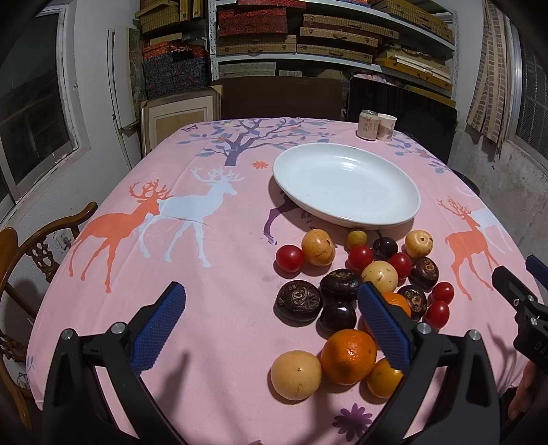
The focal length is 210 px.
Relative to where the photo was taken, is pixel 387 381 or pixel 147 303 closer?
pixel 387 381

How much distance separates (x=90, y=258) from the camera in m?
0.212

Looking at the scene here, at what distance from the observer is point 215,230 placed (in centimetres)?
27.2

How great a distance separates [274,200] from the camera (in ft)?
1.060

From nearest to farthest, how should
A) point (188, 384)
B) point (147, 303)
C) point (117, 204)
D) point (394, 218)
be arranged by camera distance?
point (188, 384)
point (147, 303)
point (394, 218)
point (117, 204)

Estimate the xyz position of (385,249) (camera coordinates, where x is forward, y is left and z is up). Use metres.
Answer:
(0.221, -0.135, -0.028)

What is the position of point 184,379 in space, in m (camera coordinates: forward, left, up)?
(0.132, 0.073, -0.131)

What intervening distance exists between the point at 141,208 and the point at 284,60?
1.421 m

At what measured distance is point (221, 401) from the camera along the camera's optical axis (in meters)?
0.121

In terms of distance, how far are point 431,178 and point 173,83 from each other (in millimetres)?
1718

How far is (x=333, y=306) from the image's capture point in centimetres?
16.9

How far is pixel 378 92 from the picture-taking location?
1.068 meters

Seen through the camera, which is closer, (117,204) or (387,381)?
(387,381)

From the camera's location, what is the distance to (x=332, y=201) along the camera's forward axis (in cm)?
31.4

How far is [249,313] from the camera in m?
0.189

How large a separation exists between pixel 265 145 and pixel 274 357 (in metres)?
0.457

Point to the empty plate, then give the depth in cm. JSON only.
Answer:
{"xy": [345, 185], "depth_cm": 35.1}

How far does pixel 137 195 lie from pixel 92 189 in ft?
3.640
